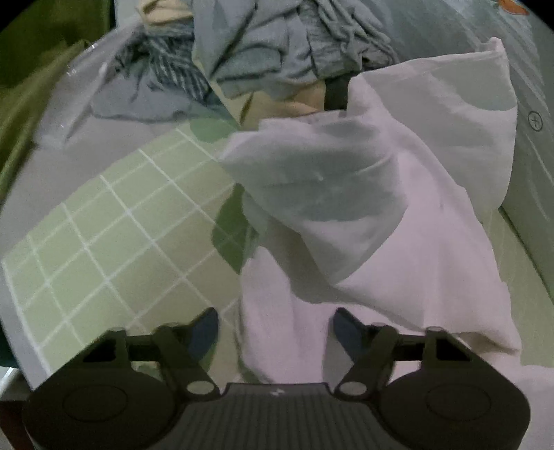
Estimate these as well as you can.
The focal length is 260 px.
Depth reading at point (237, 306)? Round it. 7 inches
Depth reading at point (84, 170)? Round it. 8 inches
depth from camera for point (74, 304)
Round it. 6 inches
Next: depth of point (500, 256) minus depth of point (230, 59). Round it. 4 inches
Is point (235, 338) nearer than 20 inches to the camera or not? yep
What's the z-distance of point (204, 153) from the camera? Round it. 9 inches
